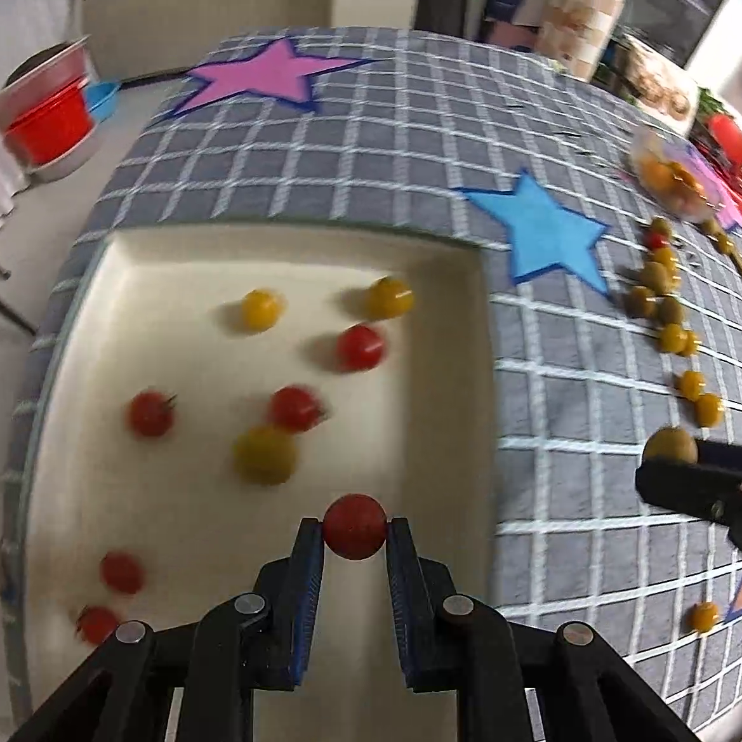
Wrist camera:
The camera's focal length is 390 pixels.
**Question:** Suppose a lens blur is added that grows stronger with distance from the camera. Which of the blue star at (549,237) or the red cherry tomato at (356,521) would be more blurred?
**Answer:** the blue star

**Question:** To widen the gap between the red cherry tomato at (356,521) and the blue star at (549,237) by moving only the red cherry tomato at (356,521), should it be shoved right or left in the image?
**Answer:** left

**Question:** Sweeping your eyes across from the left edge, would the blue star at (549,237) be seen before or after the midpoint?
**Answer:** after

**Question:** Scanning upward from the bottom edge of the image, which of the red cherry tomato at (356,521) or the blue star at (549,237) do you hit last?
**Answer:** the blue star

